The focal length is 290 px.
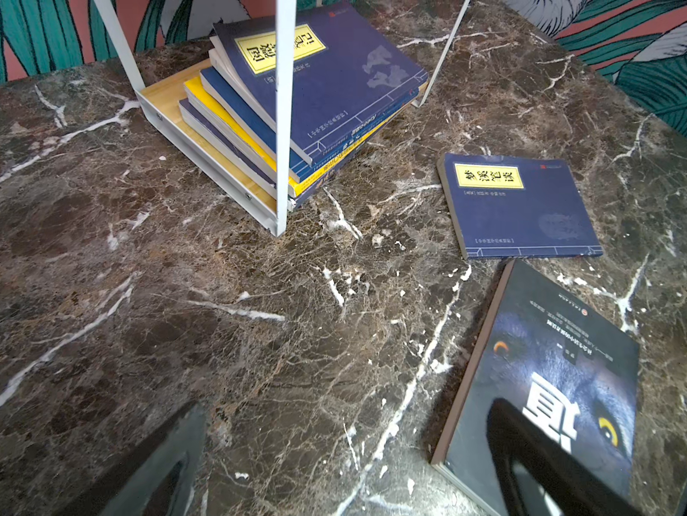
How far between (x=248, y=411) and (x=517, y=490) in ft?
0.645

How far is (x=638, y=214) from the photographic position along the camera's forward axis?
1.322 feet

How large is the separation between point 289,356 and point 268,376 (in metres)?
0.022

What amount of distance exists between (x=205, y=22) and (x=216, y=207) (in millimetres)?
293

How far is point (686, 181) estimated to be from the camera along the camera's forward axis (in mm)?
452

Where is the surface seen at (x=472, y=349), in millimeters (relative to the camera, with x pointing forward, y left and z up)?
(283, -125, -83)

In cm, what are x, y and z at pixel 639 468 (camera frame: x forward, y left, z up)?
(26.4, -26.5, -17.5)

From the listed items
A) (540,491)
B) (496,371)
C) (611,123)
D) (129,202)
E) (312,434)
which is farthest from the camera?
(611,123)

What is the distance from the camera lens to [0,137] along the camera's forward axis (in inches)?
11.22

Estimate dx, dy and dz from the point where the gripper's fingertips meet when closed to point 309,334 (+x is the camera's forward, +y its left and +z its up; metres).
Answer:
(0.164, 0.030, -0.015)

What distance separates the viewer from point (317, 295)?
0.276 metres

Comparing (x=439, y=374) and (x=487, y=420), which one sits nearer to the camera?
(x=487, y=420)

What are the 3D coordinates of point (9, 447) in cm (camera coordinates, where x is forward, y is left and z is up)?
(19.6, 22.2, -11.8)

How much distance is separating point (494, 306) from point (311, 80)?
10.69 inches

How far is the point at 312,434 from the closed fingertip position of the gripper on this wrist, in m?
0.157

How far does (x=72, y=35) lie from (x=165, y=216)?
0.251 m

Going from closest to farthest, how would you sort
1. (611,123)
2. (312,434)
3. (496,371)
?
1. (312,434)
2. (496,371)
3. (611,123)

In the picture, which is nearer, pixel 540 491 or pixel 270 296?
pixel 540 491

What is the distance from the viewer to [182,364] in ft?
0.765

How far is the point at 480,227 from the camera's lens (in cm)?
33.4

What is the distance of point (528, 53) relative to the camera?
54.0 centimetres

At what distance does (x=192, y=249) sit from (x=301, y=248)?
10.1 cm

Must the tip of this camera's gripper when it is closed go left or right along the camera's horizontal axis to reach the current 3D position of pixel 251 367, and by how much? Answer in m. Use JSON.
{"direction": "left", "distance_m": 0.075}

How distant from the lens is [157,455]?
0.240ft

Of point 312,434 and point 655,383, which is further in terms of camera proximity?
point 655,383

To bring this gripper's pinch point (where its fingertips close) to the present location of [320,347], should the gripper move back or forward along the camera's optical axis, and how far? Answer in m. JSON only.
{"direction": "forward", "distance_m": 0.161}

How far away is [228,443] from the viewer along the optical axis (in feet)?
0.714
